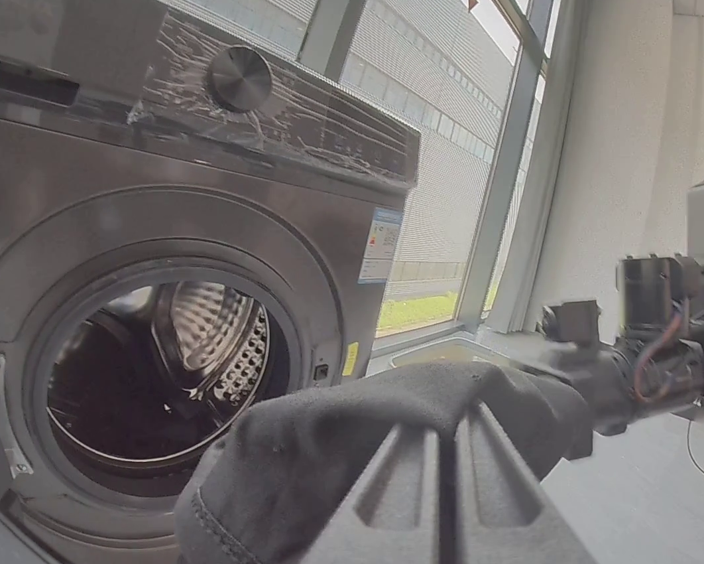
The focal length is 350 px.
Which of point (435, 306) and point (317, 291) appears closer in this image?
point (317, 291)

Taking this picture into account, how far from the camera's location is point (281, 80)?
1.009 ft

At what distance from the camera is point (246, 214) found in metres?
0.345

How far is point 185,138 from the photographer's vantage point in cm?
27.1

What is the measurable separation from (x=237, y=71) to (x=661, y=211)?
2.714m

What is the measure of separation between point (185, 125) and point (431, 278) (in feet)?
5.602

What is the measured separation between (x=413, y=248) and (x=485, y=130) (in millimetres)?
865

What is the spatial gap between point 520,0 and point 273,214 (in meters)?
2.361

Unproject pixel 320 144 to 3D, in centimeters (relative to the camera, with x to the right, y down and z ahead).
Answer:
(-3.8, -14.6, 35.7)

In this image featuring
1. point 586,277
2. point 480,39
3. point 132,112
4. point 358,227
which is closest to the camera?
point 132,112

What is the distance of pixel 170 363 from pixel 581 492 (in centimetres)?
111.8

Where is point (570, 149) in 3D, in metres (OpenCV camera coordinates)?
(1.564, -0.934, 2.031)

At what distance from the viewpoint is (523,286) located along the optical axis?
2.186 metres

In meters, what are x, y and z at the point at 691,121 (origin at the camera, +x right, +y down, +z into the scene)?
(2.389, -1.073, 1.504)

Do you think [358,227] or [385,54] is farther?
[385,54]

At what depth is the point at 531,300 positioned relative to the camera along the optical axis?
232.5cm

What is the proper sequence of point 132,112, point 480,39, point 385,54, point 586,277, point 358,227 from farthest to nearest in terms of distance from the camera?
point 586,277
point 480,39
point 385,54
point 358,227
point 132,112

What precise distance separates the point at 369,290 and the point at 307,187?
19.1cm

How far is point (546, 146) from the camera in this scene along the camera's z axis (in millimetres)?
1939

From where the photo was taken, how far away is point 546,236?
2216 mm

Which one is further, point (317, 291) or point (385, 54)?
point (385, 54)

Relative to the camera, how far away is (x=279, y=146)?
0.328m

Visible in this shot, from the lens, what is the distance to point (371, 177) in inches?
16.61
